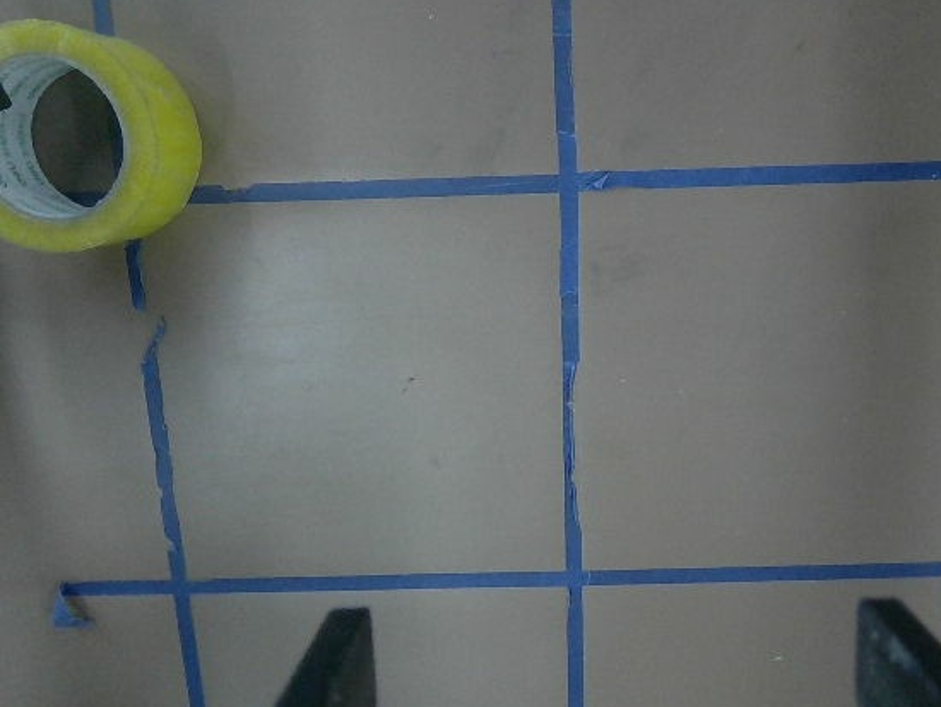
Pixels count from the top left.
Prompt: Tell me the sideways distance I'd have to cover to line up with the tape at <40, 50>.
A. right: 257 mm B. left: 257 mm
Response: B. left: 257 mm

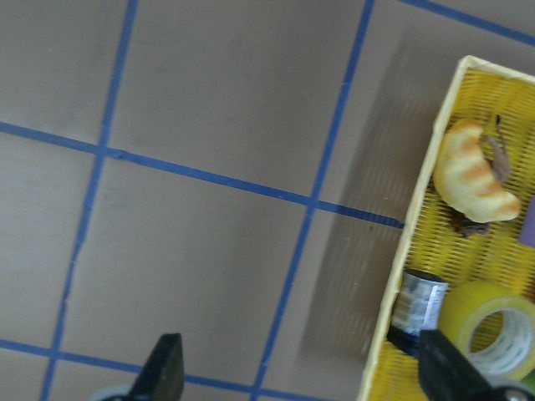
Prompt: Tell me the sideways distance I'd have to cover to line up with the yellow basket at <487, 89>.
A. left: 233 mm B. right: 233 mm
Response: B. right: 233 mm

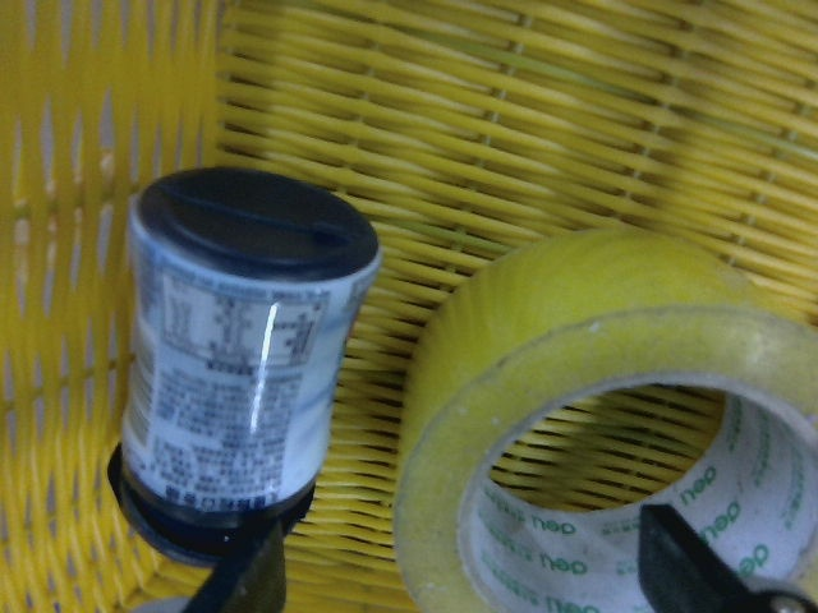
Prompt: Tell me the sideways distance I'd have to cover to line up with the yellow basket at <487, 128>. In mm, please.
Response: right: 7 mm

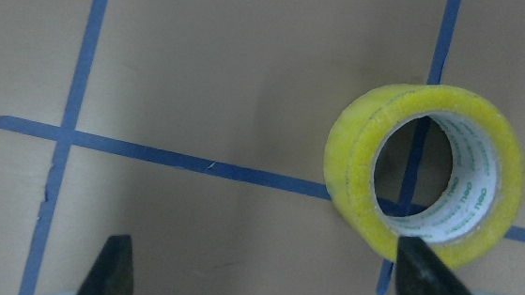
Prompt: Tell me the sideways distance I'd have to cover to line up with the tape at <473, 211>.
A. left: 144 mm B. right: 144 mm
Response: B. right: 144 mm

